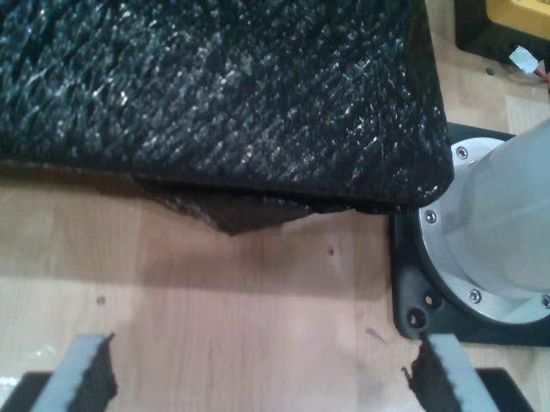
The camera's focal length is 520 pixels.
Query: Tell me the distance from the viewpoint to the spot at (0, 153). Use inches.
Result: around 7.3 in
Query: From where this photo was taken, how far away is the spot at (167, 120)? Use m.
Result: around 0.200 m
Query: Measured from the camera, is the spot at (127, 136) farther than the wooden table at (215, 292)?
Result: no
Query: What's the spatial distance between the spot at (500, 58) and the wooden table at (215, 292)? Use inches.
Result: around 10.9 in
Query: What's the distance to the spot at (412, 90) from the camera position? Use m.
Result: around 0.244 m
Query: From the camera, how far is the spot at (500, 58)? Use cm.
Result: around 39.4 cm
